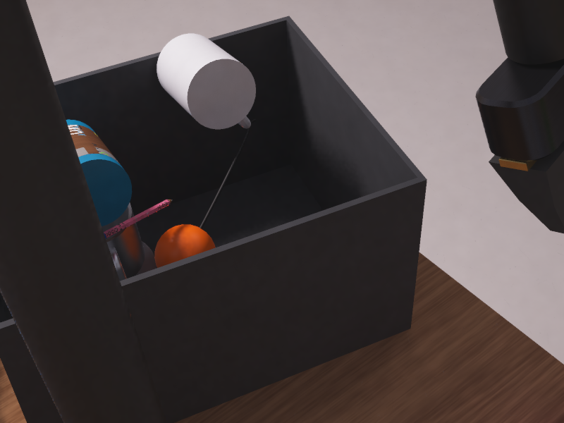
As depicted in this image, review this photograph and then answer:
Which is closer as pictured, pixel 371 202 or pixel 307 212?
pixel 371 202

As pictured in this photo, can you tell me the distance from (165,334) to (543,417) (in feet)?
1.26

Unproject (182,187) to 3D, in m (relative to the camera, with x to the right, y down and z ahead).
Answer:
(-0.121, -0.029, 1.134)

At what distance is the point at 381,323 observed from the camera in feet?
3.18

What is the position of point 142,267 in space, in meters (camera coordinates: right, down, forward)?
(-0.150, 0.061, 1.002)

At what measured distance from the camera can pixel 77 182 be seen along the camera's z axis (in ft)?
1.59

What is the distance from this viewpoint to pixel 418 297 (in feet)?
3.38

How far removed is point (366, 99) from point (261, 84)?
1.25m

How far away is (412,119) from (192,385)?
4.775 ft

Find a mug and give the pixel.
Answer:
[206, 82]

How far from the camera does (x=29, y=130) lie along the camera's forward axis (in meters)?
0.44

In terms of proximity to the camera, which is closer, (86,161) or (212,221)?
(86,161)

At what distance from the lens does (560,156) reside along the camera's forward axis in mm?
546

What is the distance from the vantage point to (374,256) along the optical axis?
2.910 feet

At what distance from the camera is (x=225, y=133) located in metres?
1.11

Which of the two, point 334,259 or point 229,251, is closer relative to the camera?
point 229,251

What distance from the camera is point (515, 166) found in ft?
1.79

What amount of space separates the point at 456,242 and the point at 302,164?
0.89 metres
